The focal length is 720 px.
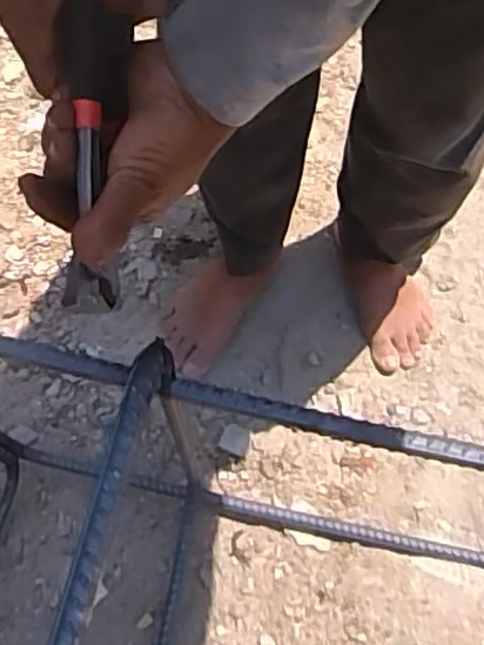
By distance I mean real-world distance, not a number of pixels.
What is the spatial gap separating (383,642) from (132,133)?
2.031 feet

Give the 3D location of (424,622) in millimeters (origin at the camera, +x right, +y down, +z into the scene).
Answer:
(182, 286, 780)

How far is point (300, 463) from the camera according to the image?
2.831 feet

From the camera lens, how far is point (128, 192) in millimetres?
339

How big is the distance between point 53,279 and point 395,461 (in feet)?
1.58

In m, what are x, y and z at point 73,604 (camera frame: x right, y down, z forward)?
(-0.071, 0.115, 0.336)

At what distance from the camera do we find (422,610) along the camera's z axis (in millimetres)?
783

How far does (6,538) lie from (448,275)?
608 mm

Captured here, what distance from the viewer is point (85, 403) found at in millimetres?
896

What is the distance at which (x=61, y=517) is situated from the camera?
0.85 meters

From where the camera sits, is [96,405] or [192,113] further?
[96,405]

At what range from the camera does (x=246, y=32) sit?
0.32 meters

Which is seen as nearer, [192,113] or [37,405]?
[192,113]

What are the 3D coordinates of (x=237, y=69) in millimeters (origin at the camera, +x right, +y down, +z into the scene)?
(-2, -120, 323)

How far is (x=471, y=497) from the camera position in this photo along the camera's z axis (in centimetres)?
82.9

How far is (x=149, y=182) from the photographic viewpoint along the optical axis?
13.46 inches

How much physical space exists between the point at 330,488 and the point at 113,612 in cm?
25.8

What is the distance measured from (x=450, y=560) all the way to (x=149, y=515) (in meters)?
0.32

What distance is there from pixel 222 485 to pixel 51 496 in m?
0.19

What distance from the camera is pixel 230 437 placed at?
2.863 ft
